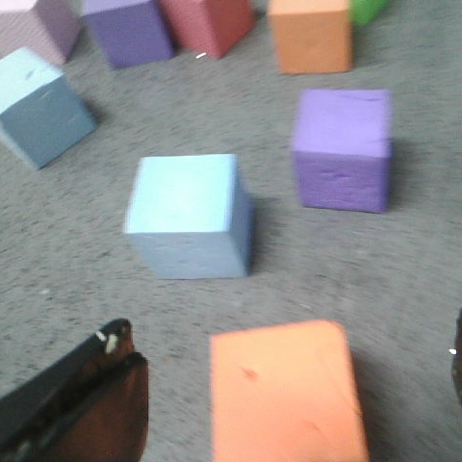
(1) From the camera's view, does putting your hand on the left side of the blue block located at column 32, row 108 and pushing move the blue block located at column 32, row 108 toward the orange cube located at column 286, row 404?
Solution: yes
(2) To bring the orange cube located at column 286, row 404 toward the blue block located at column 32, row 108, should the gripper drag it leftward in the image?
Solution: yes
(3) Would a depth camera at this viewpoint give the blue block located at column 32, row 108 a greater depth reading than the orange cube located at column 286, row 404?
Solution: yes
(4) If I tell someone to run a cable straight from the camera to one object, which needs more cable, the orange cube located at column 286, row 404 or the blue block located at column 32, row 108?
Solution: the blue block
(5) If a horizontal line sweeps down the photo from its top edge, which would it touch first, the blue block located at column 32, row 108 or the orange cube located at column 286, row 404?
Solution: the blue block
